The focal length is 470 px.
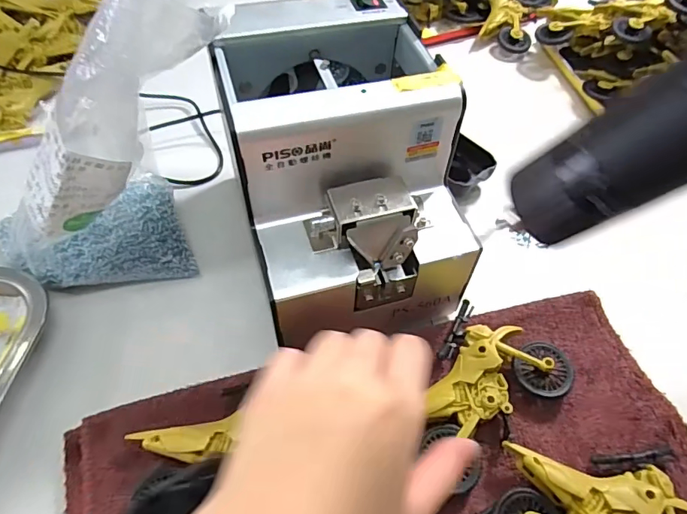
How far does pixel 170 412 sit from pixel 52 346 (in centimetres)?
9.6

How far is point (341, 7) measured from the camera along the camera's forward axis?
0.297m

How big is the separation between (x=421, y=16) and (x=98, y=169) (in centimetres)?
41.5

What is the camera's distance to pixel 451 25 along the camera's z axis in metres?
0.546

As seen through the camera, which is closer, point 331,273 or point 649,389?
point 331,273

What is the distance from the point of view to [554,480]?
24.8 cm

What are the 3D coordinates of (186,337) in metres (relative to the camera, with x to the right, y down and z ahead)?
(-0.109, 0.055, 0.331)

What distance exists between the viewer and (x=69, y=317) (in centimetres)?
32.3

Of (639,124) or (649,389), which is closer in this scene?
(639,124)

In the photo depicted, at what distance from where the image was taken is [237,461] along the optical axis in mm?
183

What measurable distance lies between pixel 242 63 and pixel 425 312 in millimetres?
203

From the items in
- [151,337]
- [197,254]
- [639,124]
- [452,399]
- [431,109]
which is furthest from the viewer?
[197,254]

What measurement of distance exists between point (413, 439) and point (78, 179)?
219 millimetres

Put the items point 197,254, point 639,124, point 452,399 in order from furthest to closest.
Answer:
point 197,254, point 452,399, point 639,124

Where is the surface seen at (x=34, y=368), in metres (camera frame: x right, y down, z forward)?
(-0.193, 0.070, 0.304)

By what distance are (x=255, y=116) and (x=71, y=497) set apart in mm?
225

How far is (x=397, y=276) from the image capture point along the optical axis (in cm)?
27.2

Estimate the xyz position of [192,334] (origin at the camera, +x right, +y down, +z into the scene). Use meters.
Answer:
(-0.105, 0.054, 0.333)

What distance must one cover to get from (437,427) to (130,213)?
25.3cm

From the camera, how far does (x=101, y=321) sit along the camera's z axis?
326mm

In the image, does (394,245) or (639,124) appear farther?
(394,245)

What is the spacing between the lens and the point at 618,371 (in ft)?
1.016

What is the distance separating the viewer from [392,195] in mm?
265
